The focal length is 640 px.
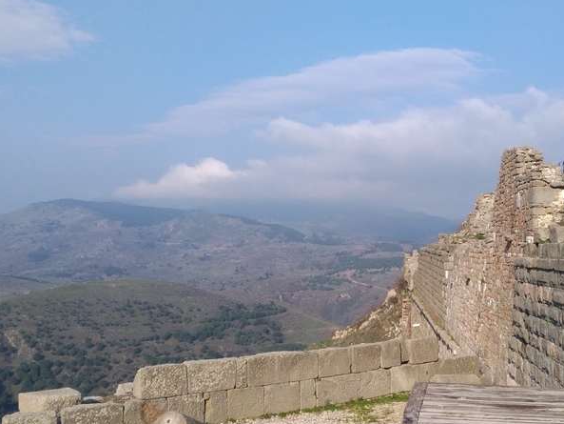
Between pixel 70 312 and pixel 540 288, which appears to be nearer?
pixel 540 288

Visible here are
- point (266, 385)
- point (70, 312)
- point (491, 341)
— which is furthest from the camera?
point (70, 312)

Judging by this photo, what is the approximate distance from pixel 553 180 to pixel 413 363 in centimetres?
469

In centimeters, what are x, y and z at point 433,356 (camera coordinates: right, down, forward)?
(274, 262, 1128)

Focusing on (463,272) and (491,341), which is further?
(463,272)

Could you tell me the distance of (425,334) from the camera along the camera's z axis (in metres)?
26.0

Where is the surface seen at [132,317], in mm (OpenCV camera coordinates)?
(-16138, 11605, 72279)

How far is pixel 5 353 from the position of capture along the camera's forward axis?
184 ft

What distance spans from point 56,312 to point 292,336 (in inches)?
988

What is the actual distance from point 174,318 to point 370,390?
216 ft

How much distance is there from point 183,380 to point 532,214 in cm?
733

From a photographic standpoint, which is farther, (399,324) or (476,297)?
(399,324)

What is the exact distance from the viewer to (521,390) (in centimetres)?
760

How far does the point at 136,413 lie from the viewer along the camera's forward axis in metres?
9.07

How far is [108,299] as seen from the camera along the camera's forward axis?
78114mm

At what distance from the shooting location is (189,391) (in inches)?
375

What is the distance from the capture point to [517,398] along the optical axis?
23.5 ft

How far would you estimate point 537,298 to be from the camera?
1145cm

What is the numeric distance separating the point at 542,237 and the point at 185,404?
707 centimetres

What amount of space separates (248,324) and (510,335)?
213ft

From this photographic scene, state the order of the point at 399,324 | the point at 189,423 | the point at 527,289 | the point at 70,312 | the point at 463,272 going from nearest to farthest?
the point at 189,423, the point at 527,289, the point at 463,272, the point at 399,324, the point at 70,312

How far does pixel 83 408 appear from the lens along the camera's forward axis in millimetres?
8723

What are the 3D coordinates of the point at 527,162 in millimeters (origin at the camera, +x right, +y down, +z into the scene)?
(5149, -1047, 12930)
